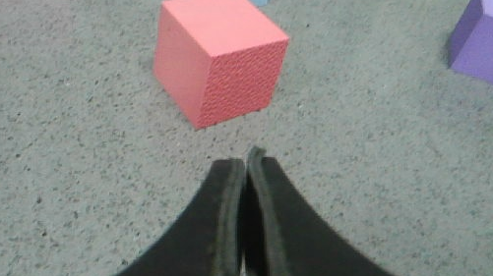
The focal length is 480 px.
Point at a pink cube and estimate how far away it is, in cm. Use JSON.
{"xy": [219, 50], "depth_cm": 27.9}
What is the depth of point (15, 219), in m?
0.235
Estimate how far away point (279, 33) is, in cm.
30.7
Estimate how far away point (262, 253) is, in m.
0.082
